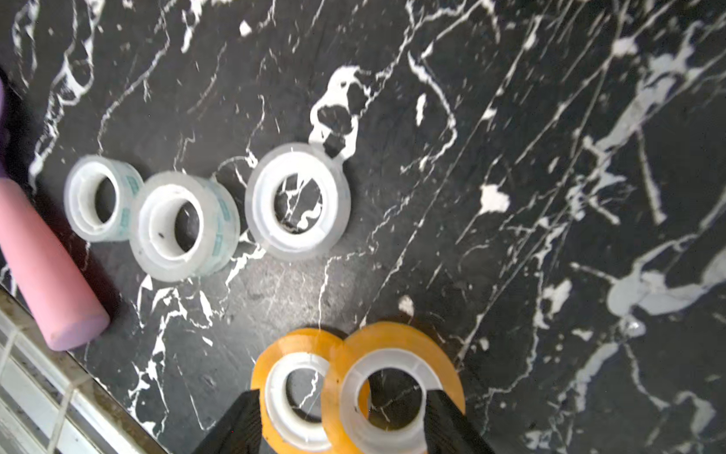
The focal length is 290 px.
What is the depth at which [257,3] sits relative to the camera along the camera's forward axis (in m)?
0.136

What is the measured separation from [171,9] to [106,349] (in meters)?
0.173

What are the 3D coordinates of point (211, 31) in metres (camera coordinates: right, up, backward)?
(-0.075, 0.089, -0.141)

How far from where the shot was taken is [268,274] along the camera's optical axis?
133 mm

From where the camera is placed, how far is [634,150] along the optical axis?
0.352 feet

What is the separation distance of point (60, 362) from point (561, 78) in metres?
0.288

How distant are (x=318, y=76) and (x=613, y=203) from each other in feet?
0.399

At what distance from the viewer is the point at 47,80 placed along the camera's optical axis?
0.533ft

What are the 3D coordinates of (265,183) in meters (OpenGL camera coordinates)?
(-0.043, 0.018, -0.126)

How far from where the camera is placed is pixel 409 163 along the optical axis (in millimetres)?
122

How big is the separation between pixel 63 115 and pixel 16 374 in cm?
15.4

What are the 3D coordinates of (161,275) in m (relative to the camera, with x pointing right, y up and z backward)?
(-0.091, -0.021, -0.125)

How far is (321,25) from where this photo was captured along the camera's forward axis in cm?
13.0

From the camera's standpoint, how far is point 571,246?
0.361 feet

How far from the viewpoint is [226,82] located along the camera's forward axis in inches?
5.47

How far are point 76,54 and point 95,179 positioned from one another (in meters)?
0.072

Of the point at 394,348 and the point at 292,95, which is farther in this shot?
the point at 292,95

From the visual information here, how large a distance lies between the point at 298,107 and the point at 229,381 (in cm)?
12.6

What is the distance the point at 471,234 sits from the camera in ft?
0.382

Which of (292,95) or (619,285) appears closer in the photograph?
(619,285)

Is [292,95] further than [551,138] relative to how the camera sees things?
Yes
